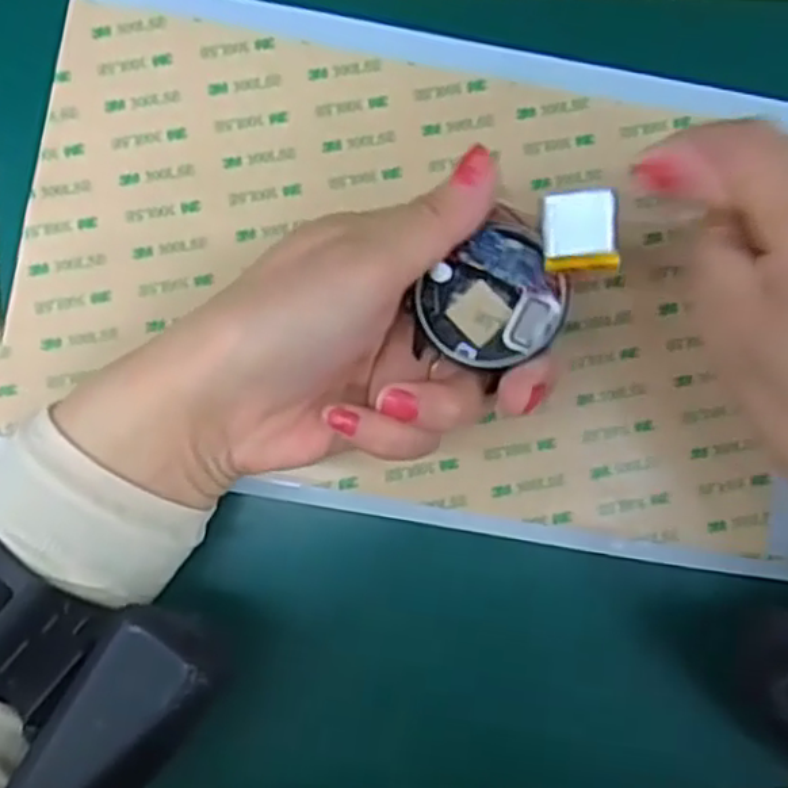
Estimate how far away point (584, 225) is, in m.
0.250
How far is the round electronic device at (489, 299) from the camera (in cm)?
26.5
